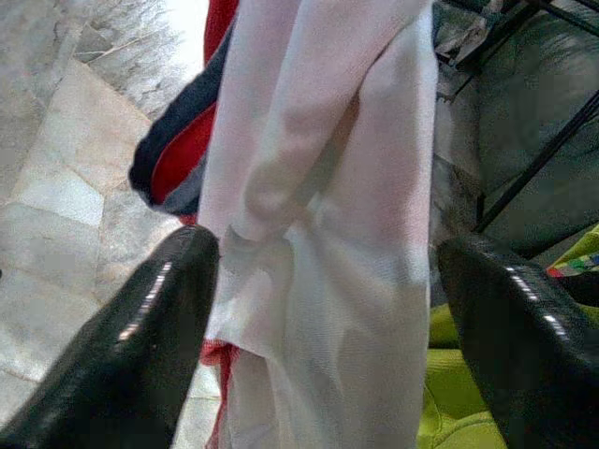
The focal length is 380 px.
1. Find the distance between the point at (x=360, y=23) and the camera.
3.4 inches
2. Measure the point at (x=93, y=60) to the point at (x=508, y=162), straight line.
41.0 inches
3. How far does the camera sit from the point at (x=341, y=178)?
4.2 inches
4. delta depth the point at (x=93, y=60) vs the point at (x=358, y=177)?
31.8 inches
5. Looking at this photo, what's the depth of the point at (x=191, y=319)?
3.1 inches
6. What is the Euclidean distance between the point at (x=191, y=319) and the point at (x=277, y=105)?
2.3 inches
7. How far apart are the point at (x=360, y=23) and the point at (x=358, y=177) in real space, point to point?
1.4 inches
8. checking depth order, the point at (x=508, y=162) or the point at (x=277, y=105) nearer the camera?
the point at (x=277, y=105)
